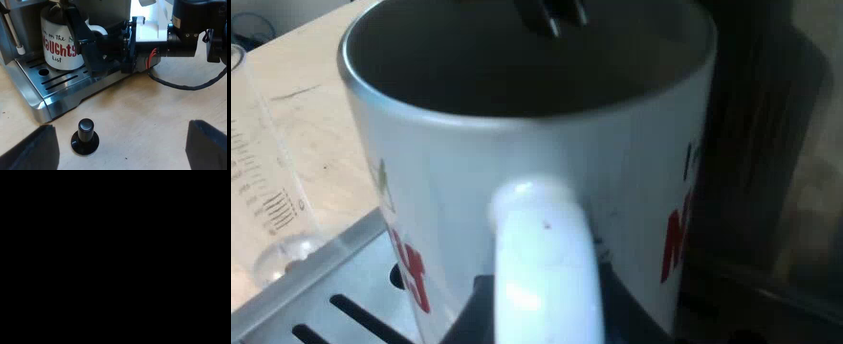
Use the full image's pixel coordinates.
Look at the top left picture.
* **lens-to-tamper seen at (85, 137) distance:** 351 mm.
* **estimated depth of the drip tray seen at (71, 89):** 395 mm.
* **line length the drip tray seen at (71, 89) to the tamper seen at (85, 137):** 96 mm.
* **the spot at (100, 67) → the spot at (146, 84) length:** 271 mm.
